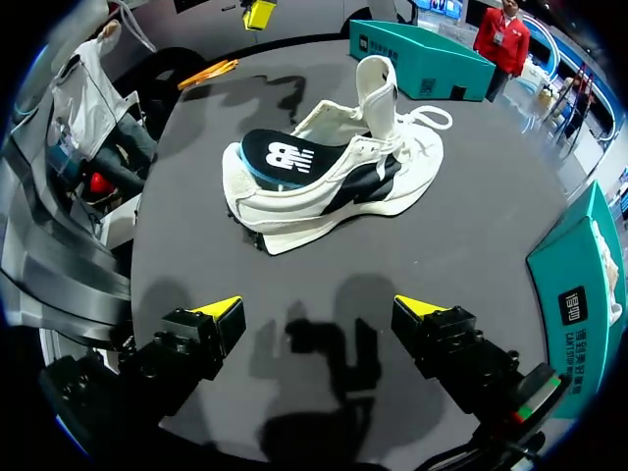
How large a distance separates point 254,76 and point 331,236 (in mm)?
572

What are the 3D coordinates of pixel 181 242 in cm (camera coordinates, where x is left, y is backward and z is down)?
(19.7, -25.8, 2.3)

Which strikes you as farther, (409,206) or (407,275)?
(409,206)

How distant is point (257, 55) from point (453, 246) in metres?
0.940

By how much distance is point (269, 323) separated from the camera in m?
0.205

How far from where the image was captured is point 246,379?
0.176 m

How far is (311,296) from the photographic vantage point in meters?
0.216

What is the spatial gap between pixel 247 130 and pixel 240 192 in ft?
0.851

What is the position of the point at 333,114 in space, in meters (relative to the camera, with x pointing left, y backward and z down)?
(-0.017, -0.188, -0.114)

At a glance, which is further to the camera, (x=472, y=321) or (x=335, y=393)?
(x=335, y=393)

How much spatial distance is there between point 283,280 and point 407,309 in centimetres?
16.0

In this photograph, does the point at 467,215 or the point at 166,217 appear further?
the point at 166,217

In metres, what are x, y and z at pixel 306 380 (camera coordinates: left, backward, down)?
(0.010, -0.174, 0.160)

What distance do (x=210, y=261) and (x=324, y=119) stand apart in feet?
0.714

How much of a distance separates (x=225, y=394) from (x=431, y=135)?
414 mm

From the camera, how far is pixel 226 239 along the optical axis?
0.835 ft

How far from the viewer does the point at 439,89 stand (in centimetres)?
34.6

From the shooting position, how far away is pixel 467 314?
0.218ft

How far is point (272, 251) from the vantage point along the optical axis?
0.231 meters

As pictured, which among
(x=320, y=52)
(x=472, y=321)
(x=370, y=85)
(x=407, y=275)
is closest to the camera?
(x=472, y=321)

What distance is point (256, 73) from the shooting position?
0.505 meters

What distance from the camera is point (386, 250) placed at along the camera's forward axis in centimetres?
23.1

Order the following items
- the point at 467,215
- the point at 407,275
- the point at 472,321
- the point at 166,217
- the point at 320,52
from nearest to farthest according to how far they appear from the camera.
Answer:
the point at 472,321 → the point at 407,275 → the point at 467,215 → the point at 166,217 → the point at 320,52
